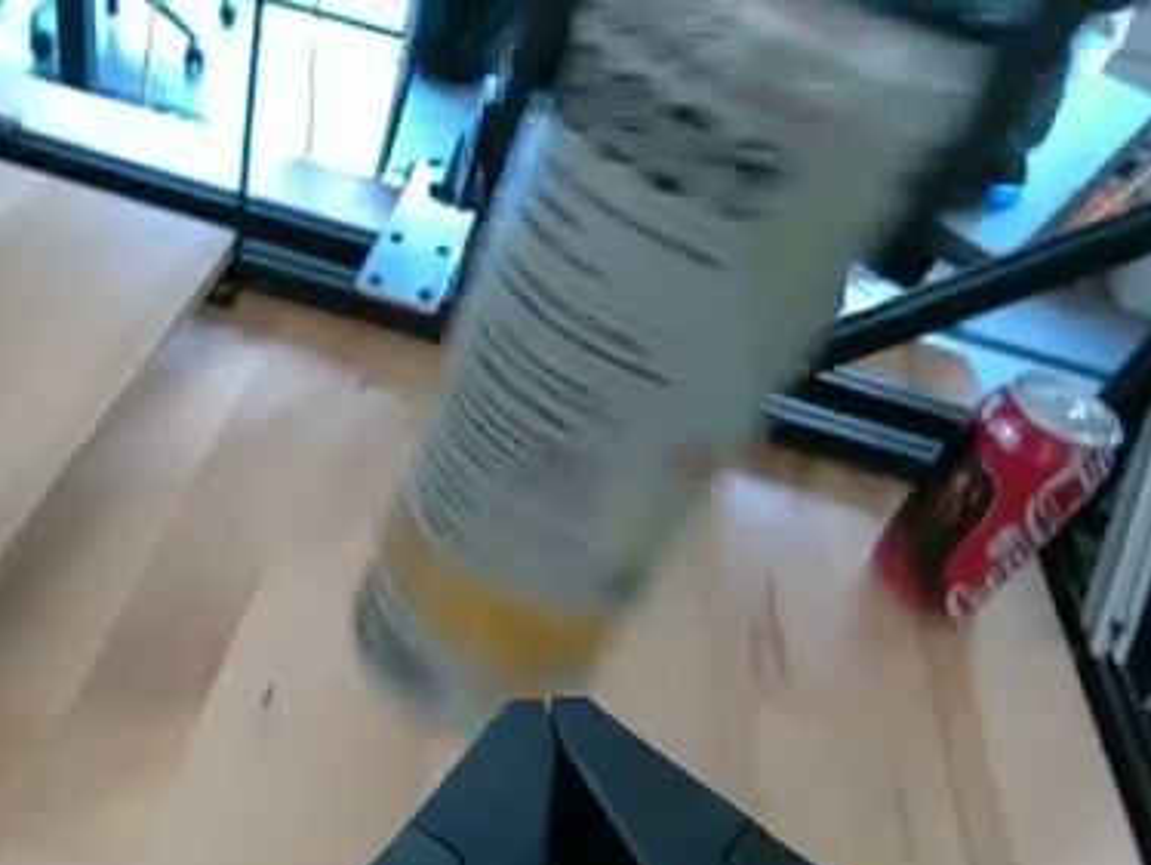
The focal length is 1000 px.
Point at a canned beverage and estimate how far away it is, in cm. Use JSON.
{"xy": [1026, 466], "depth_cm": 45.6}
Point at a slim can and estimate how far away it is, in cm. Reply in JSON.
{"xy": [752, 118], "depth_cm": 12.4}
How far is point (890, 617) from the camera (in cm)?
52.3
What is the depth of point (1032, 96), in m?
0.137
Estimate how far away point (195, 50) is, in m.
2.645
